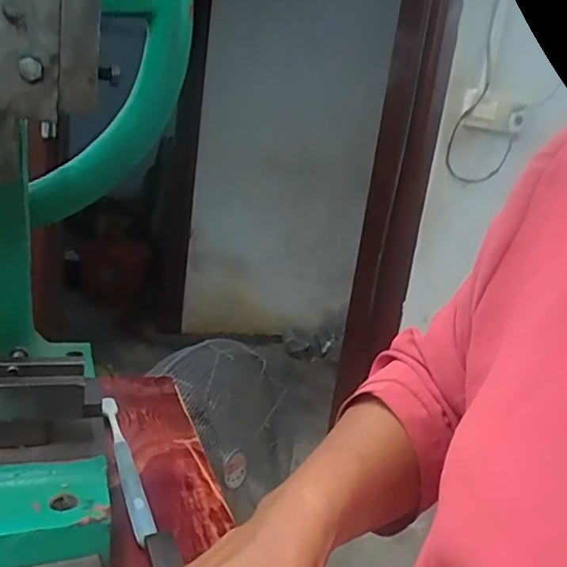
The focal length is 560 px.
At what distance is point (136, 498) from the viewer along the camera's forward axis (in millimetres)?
399

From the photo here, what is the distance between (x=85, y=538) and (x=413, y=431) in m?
0.201

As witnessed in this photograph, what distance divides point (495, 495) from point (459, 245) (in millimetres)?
1395

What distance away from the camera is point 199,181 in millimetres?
2674

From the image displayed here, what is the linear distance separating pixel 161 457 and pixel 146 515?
8.6 centimetres

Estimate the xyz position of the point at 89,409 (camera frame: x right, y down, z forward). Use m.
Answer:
(-0.136, 0.088, 0.393)

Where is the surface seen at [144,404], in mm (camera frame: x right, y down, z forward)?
(-139, 121, 557)

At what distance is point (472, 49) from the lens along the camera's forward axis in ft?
4.581

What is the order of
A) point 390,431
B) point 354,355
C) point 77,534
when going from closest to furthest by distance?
point 77,534
point 390,431
point 354,355

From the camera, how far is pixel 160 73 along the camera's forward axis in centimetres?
54.2

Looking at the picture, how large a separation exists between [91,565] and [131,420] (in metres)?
0.221

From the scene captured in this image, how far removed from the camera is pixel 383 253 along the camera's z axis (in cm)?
160.1

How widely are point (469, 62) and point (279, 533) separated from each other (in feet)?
4.641

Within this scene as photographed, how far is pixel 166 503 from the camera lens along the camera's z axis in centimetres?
41.6

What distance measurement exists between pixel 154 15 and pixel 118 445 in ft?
1.240

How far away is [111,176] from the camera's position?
553 millimetres

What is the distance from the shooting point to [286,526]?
259 mm

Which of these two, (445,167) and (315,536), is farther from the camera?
(445,167)

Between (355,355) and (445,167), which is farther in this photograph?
(355,355)

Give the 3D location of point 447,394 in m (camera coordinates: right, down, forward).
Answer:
(0.105, 0.072, 0.360)

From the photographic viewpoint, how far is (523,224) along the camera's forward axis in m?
0.290

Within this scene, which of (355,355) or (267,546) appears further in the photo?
(355,355)

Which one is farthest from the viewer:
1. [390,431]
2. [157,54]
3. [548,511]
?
[157,54]
